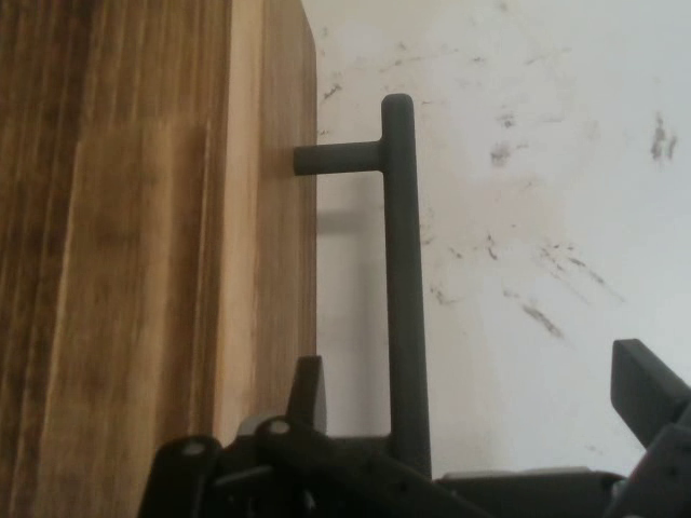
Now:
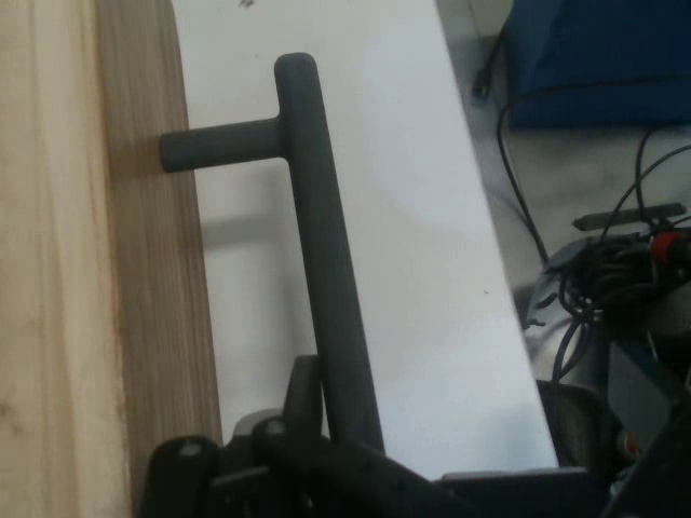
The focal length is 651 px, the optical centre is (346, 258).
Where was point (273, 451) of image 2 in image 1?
on the gripper
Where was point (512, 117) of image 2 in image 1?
out of view
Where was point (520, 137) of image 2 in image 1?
out of view
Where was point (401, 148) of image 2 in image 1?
out of view
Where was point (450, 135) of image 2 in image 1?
out of view
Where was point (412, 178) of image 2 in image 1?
out of view
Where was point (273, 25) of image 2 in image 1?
out of view
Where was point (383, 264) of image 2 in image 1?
out of view
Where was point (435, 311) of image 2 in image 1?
out of view
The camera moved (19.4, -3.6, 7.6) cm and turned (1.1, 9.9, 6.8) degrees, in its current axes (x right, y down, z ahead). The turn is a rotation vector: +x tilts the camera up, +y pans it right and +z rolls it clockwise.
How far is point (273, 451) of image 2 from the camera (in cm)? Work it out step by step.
Match in image 1: it moves with the camera, so can't triangulate
Depth ≈ 12.0 cm
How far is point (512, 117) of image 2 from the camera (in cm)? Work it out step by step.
Match in image 1: out of view, so can't triangulate
Depth ≈ 90.0 cm
